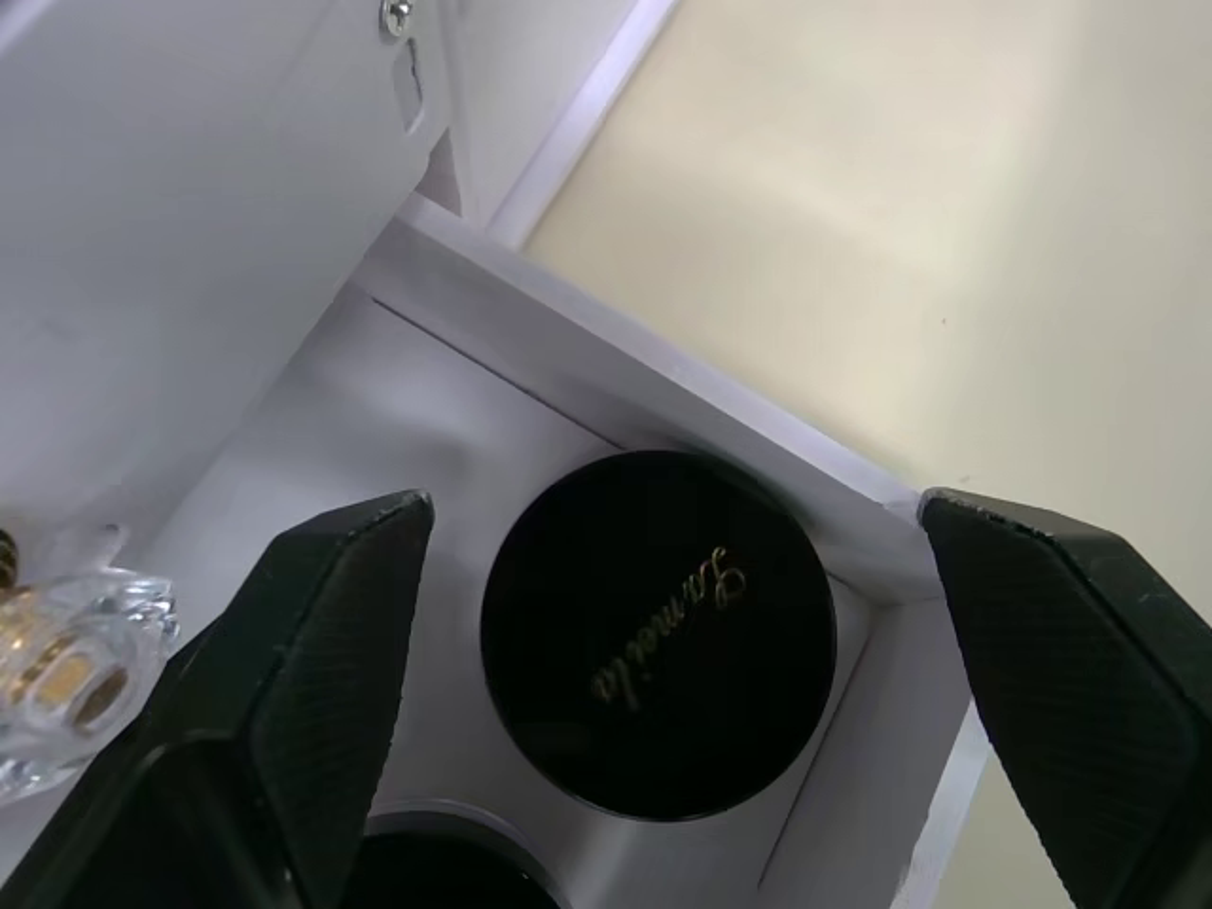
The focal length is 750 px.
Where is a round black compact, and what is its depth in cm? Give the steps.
Position in the image: (658, 639)
Edges: (658, 453), (658, 819)
Span in the image = 819 - 453 = 366 px
Actual span ≈ 5.0 cm
Distance from the camera = focal length * actual span / span in the image = 750 * 5.0 / 366 = 10.2 cm
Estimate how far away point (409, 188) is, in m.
0.097
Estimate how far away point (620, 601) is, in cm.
10.7
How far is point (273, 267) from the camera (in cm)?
7.8
